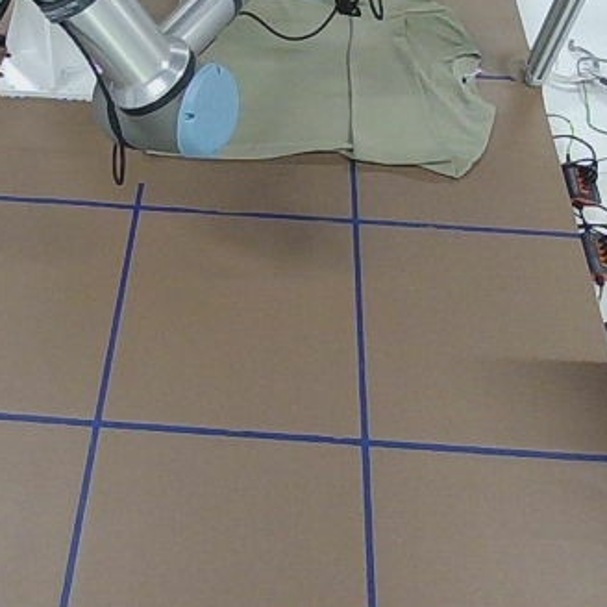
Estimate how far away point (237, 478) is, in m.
0.979
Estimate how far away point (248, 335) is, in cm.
110.7
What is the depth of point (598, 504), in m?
0.956
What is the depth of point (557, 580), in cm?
90.2
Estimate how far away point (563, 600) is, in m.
0.888
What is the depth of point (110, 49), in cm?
76.4
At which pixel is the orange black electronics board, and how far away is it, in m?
(582, 182), 1.374 m
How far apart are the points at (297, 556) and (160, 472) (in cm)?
21.9
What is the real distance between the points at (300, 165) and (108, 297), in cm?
44.5
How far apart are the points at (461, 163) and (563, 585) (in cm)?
72.0
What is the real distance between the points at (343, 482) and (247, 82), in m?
0.830
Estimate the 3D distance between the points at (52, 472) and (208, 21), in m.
0.709
